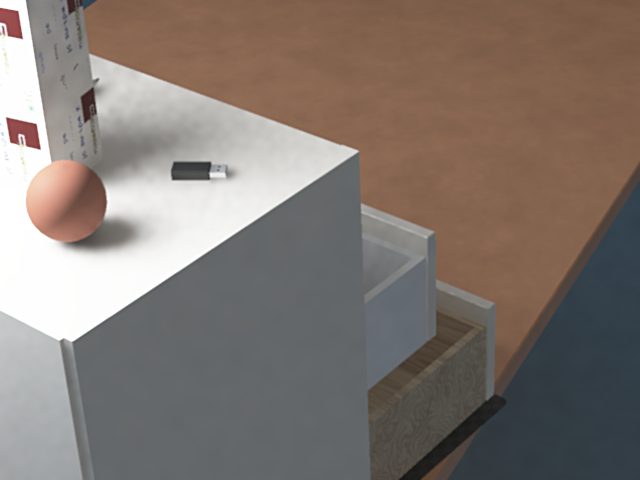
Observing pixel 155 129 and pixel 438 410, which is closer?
pixel 155 129

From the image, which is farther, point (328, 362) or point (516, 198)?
point (516, 198)

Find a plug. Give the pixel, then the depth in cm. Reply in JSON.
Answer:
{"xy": [197, 171], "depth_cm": 116.1}

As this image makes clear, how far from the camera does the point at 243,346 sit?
1.155m

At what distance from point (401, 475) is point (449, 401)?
0.283ft

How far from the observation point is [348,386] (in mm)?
1291

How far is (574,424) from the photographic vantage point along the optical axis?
2.539m

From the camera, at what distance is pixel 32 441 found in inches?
43.00

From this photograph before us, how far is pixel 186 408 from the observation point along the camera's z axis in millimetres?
1124

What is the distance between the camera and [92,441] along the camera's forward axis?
1.052 metres

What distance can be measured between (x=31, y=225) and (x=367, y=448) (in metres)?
0.385

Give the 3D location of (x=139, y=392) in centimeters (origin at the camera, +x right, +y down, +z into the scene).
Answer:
(-12.4, 10.4, 107.5)

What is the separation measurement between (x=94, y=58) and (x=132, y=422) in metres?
0.392

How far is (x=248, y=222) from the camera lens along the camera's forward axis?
3.653 feet

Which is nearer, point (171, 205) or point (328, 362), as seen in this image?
point (171, 205)

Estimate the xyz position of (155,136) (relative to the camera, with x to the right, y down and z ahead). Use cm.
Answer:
(-12.8, -8.1, 122.6)

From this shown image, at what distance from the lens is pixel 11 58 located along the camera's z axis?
109.9 cm

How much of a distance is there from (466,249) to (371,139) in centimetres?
28.7
